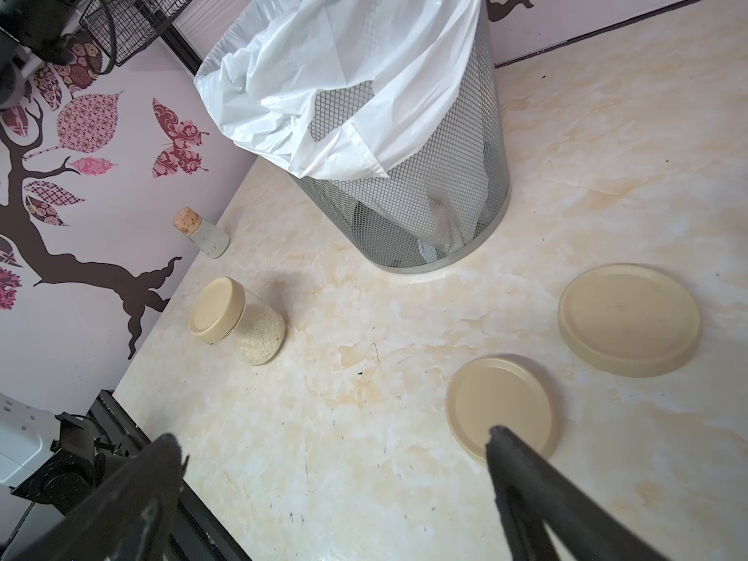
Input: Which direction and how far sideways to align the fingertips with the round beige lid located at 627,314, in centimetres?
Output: right: 23.0 centimetres
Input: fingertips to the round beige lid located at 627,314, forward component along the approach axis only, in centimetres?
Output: about 14.6 centimetres
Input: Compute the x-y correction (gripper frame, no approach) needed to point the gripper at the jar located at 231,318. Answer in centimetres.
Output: left: 13.1 centimetres, down: 13.7 centimetres
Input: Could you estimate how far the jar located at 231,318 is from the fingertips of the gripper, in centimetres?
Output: about 32.3 centimetres
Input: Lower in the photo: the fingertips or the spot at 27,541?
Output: the spot at 27,541
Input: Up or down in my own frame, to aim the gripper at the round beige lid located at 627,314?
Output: down
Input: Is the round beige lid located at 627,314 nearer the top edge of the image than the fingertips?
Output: yes
